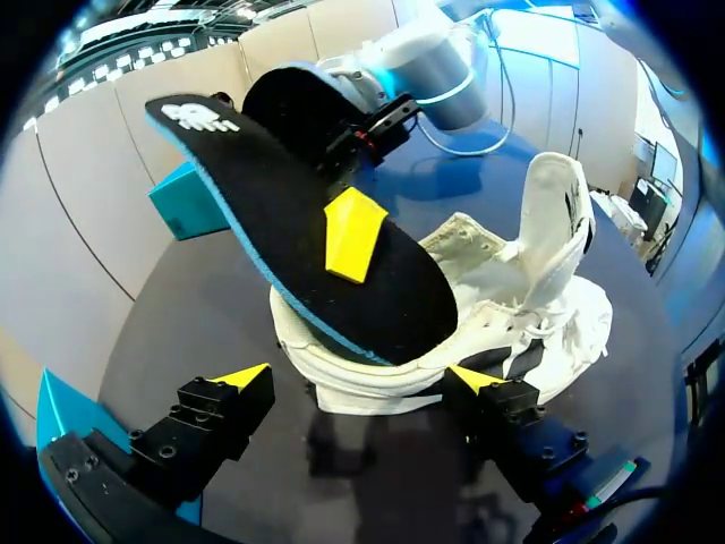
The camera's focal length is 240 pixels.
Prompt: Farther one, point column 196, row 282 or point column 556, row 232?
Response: point column 196, row 282

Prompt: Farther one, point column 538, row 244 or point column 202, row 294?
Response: point column 202, row 294

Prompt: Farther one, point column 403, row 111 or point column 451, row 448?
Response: point column 451, row 448

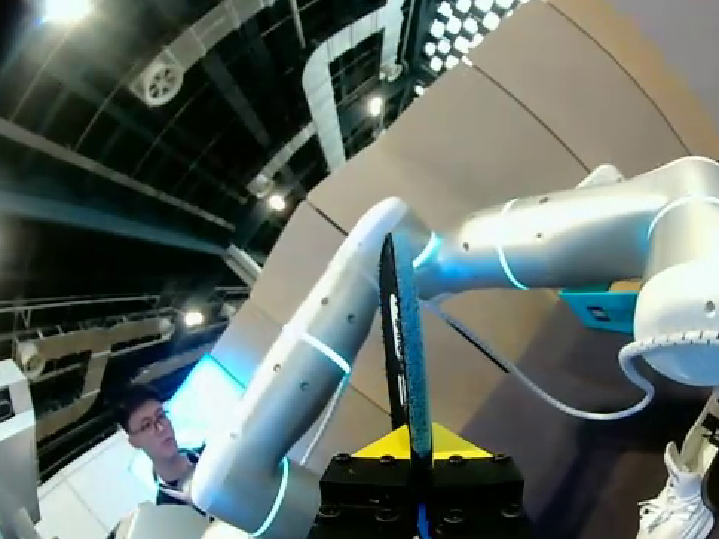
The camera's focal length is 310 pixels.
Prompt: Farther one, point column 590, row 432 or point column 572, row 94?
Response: point column 572, row 94

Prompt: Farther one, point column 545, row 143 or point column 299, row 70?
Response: point column 299, row 70

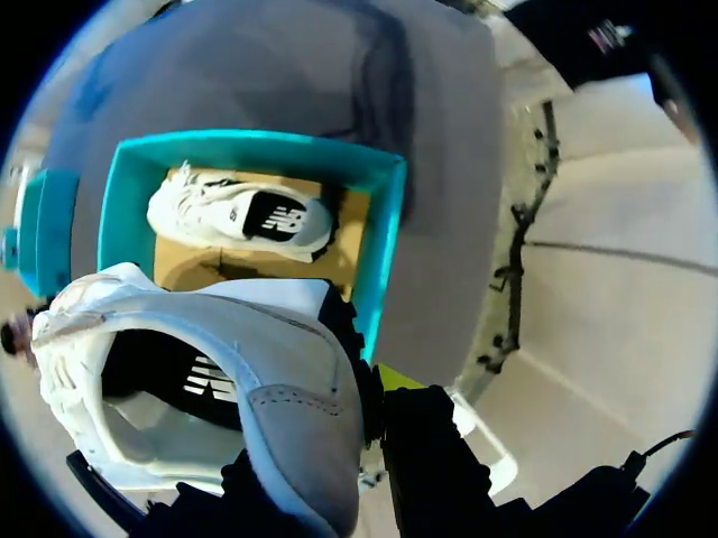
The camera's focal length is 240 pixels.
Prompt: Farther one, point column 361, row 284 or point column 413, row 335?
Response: point column 413, row 335

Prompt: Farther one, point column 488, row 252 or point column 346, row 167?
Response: point column 488, row 252

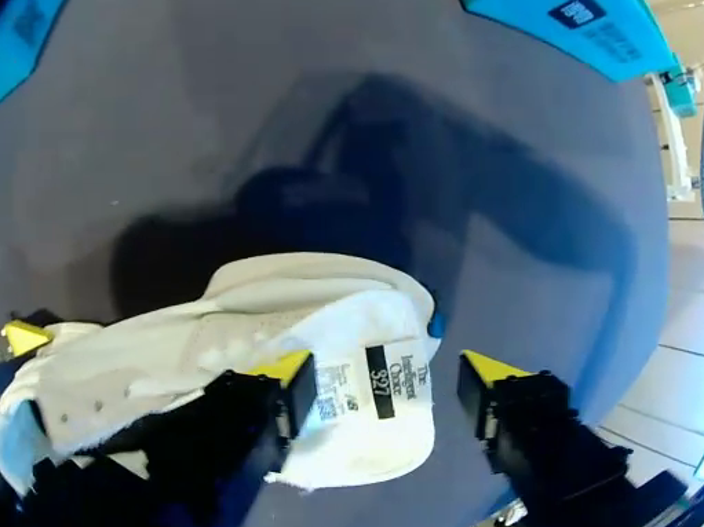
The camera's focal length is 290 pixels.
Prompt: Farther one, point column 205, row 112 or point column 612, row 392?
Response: point column 612, row 392

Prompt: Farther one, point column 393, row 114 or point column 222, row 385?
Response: point column 393, row 114

